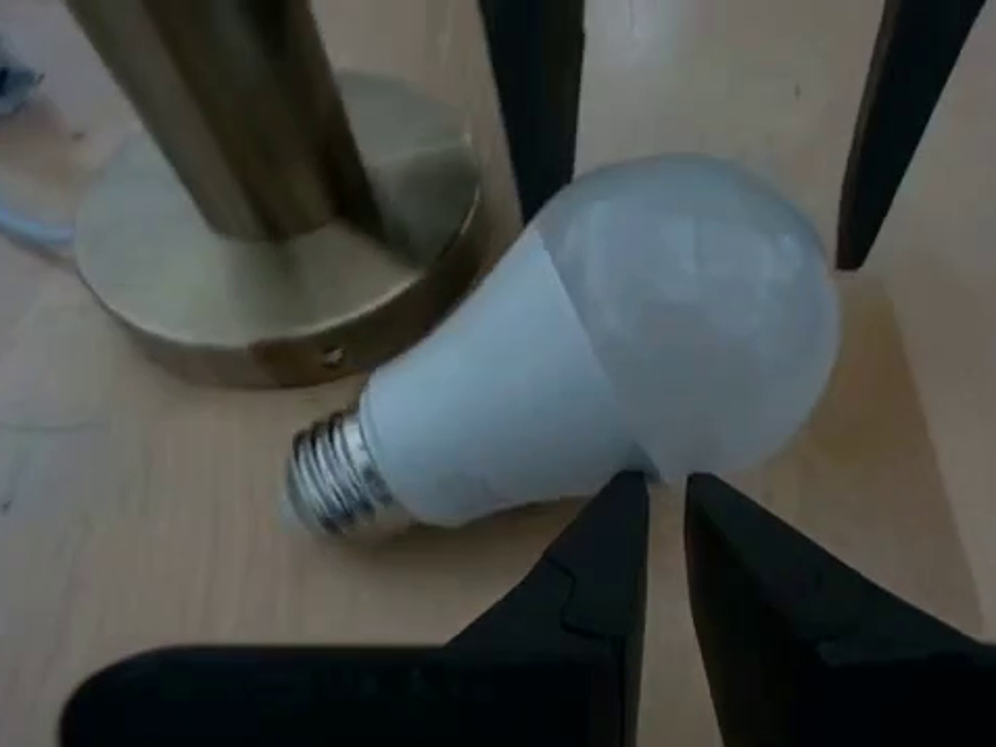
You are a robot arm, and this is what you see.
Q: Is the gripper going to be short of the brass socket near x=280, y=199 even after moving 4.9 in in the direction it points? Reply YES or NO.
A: NO
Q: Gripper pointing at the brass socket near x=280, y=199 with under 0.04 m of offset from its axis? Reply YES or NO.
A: NO
